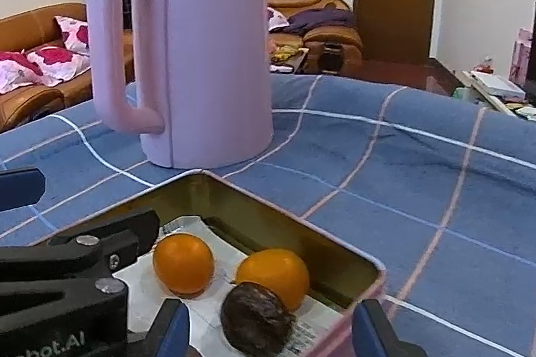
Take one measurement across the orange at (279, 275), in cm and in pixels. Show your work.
Actual size: about 3.6 cm
Opposite edges: (245, 258), (307, 290)
Size in the image = sqrt((307 - 245)^2 + (290 - 258)^2) = 70 px
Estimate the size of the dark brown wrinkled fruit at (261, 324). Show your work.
Actual size: about 3.5 cm
Opposite edges: (224, 299), (286, 342)
Size in the image = sqrt((286 - 224)^2 + (342 - 299)^2) = 75 px
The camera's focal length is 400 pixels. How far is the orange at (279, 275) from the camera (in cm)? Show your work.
Depth = focal length * actual size / size in the image = 400 * 3.6 / 70 = 20.6 cm
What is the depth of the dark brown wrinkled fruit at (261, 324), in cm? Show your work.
Depth = focal length * actual size / size in the image = 400 * 3.5 / 75 = 18.7 cm
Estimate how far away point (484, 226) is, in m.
0.27
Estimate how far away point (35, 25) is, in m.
2.34
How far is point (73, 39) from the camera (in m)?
2.46
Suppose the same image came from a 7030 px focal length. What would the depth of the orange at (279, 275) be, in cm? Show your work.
Depth = focal length * actual size / size in the image = 7030 * 3.6 / 70 = 361.5 cm
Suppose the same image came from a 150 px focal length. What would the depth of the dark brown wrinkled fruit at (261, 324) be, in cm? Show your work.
Depth = focal length * actual size / size in the image = 150 * 3.5 / 75 = 7.0 cm
